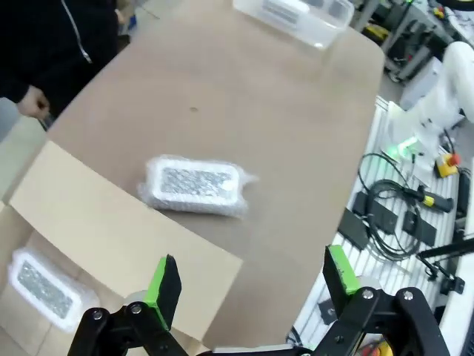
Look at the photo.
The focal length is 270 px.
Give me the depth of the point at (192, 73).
62.2 centimetres, roughly.
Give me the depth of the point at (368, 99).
75.2 centimetres, roughly.
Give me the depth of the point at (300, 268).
50.9 centimetres, roughly.
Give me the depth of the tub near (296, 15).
62.0 centimetres, roughly.
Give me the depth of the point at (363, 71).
78.1 centimetres, roughly.
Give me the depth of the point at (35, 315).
36.5 centimetres, roughly.
